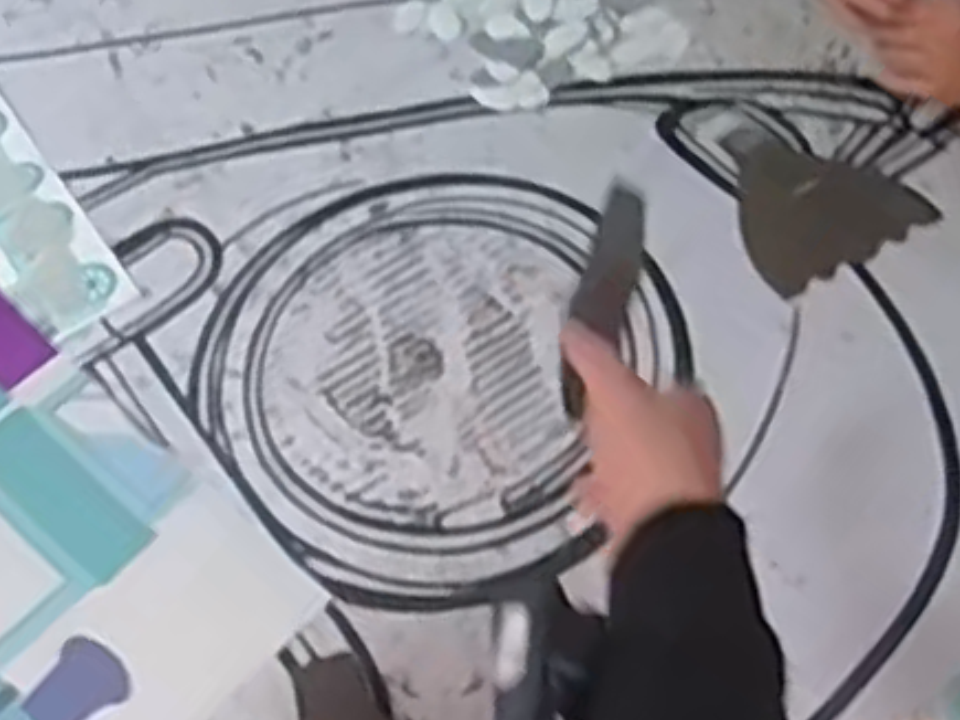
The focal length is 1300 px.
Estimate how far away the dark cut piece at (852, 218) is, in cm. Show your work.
Edge pixels: (737, 216), (942, 216)
Actual size ≈ 16.4 cm
Size in the image = 942 − 737 = 205 px
Distance from the camera = focal length × actual size / size in the image = 1300 × 16.4 / 205 = 104.0 cm
